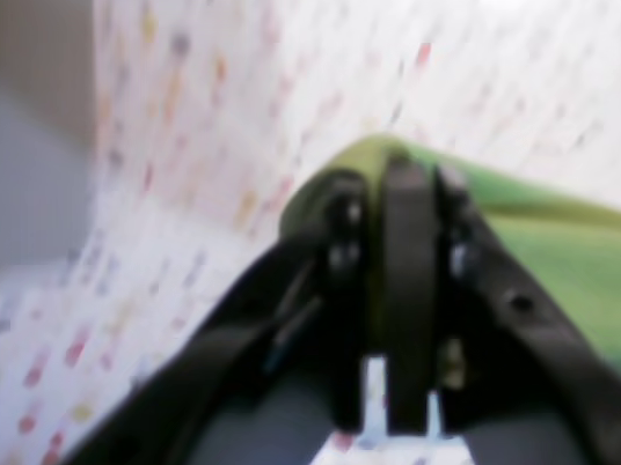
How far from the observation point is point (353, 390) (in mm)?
104

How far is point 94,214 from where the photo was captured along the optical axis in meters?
0.413

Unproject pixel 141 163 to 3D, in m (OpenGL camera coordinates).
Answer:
(-0.104, 0.043, -0.416)

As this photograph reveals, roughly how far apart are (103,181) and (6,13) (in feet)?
0.460

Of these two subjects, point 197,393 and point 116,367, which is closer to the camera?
point 197,393

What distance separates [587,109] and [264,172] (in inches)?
8.34

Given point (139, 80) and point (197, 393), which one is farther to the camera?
point (139, 80)

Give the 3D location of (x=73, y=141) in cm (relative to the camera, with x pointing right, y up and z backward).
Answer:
(-14.8, 5.8, -42.6)

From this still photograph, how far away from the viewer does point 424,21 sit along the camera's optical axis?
0.420 m

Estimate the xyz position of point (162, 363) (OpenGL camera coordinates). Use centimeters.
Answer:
(-8.4, -7.7, -38.2)

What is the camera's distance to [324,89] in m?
0.413

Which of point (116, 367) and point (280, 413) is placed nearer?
point (280, 413)

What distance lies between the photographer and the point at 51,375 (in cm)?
39.1

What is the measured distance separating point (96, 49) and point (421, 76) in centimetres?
21.5

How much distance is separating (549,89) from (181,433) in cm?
38.8

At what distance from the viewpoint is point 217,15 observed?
434 millimetres

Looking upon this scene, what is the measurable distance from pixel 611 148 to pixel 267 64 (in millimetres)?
229

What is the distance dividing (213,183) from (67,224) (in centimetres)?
9.3

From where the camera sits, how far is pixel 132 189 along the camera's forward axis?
0.413 m

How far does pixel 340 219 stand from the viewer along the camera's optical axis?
10.3 centimetres

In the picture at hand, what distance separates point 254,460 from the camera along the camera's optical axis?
0.261 feet
